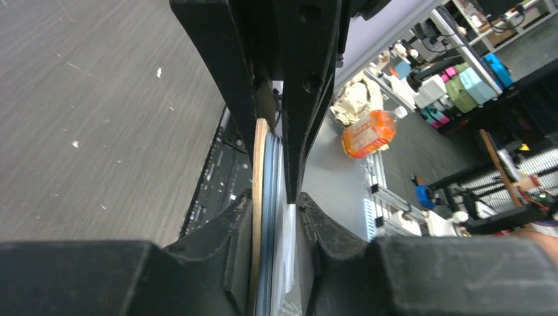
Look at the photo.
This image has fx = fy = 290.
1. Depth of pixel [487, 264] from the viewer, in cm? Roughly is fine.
3 cm.
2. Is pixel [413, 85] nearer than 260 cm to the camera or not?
Yes.
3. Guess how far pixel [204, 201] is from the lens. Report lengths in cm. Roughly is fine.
51 cm.
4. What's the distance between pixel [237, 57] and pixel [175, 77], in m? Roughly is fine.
0.55 m.
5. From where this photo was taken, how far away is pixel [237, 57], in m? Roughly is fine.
0.12 m.
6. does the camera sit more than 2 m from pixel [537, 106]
Yes.
